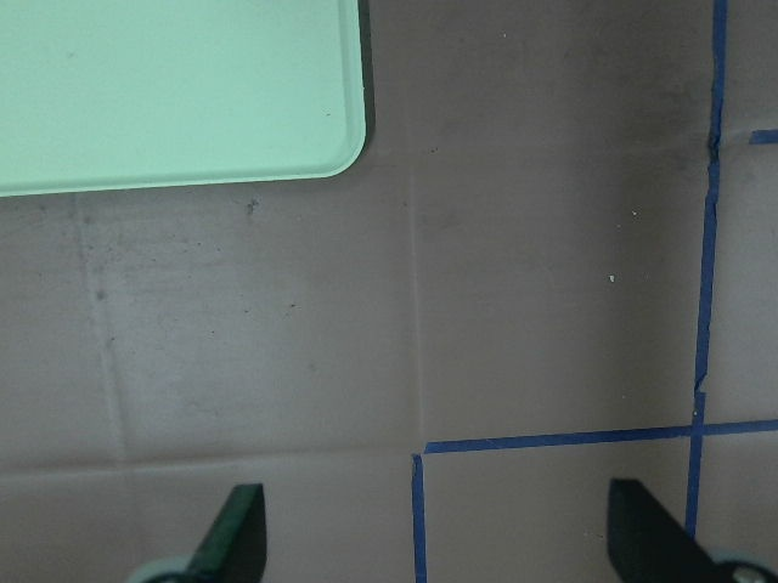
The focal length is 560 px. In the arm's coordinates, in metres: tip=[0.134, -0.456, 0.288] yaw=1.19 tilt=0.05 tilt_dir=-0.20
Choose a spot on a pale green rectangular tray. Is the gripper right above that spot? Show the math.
Pale green rectangular tray: at (128, 94)
Spot straight below the gripper: (404, 311)
Error right in the image ≈ -0.199 m
Error up in the image ≈ 0.167 m
Image right, in the arm's axes = (cos(yaw), sin(yaw)) = (cos(1.19), sin(1.19)) = (0.372, 0.928)
Image up, in the arm's axes = (-sin(yaw), cos(yaw)) = (-0.928, 0.372)
Move = error right × image right + error up × image up = -0.199 × (0.372, 0.928) + 0.167 × (-0.928, 0.372) = (-0.229, -0.123) m
Goal = tip + move = (0.134, -0.456) + (-0.229, -0.123) = (-0.095, -0.579) m
Length of the move = √((-0.229)² + (-0.123)²) = 0.260 m
Lined up (within 0.02 m)? 0.260 ≥ 0.02, so no
